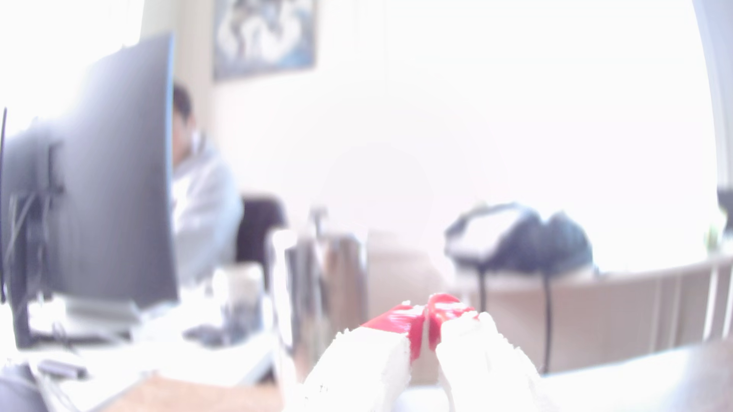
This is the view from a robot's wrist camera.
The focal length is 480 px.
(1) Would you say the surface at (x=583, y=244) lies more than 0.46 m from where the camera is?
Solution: yes
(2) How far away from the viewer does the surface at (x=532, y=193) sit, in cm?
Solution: 126.1 cm
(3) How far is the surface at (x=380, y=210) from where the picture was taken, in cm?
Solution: 129.3 cm
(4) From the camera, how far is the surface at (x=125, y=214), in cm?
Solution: 57.8 cm
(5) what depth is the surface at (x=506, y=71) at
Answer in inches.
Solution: 47.8 in
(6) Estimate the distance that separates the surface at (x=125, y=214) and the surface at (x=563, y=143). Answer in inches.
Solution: 43.7 in
